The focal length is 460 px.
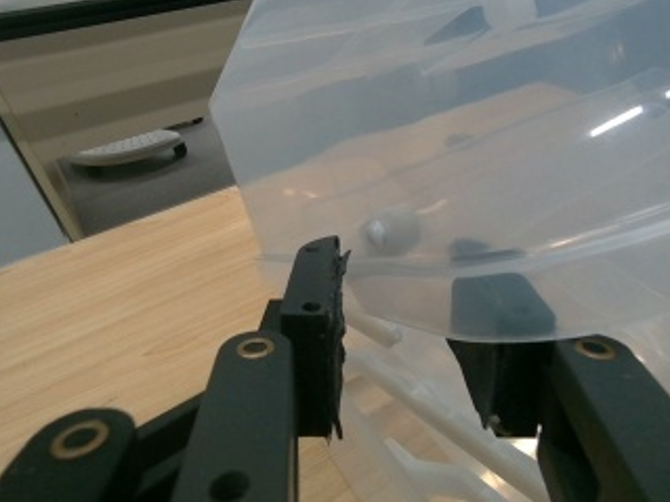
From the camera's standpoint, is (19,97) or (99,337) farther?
(19,97)

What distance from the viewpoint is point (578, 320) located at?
72 mm

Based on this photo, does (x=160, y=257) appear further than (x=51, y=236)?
No

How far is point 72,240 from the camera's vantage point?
138.0 cm

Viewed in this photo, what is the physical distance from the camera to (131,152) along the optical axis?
1.794 m

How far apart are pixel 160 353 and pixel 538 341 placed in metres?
0.303

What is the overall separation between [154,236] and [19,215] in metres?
1.078

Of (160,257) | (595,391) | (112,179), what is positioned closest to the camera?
(595,391)

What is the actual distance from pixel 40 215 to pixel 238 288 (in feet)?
3.906

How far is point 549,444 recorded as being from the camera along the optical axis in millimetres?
70

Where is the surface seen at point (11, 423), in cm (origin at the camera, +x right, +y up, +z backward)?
(-20.3, -10.9, -29.2)

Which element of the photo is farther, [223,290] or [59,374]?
[223,290]

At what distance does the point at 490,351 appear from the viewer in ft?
0.257

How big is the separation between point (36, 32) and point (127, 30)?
0.404 metres

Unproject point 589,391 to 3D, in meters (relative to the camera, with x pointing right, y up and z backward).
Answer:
(0.034, -0.019, -0.060)

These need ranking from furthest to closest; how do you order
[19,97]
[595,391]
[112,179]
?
[112,179] → [19,97] → [595,391]

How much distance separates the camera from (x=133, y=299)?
1.223ft

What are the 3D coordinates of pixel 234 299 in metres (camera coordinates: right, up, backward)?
(-0.079, -0.038, -0.364)

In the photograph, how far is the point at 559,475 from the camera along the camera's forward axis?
0.065 m

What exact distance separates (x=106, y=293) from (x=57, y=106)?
107.5cm

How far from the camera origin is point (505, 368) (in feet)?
0.250

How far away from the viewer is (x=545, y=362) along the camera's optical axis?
0.074 meters

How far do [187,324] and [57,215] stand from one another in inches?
47.54
